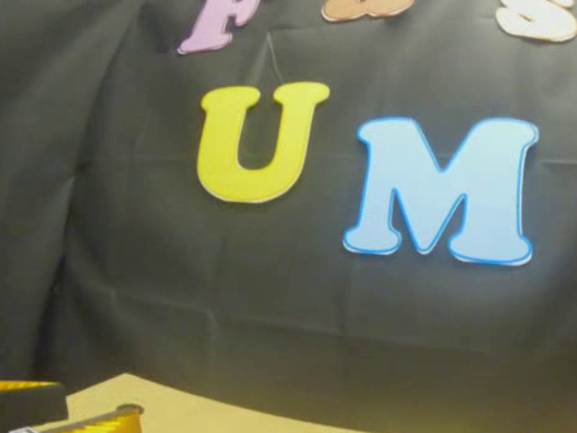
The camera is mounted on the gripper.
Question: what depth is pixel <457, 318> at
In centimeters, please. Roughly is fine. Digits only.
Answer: 63

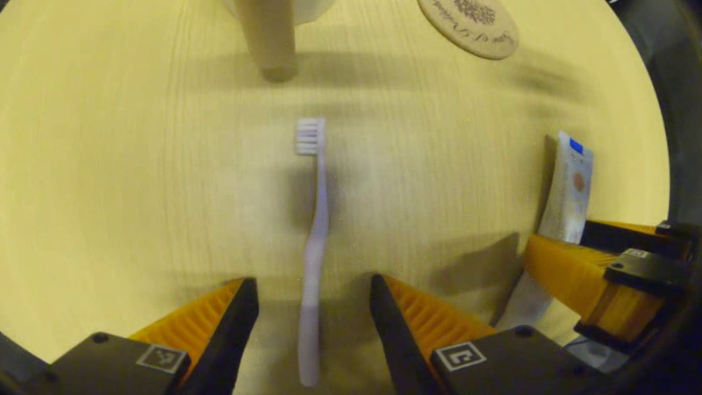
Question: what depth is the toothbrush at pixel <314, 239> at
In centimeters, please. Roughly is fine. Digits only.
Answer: 14

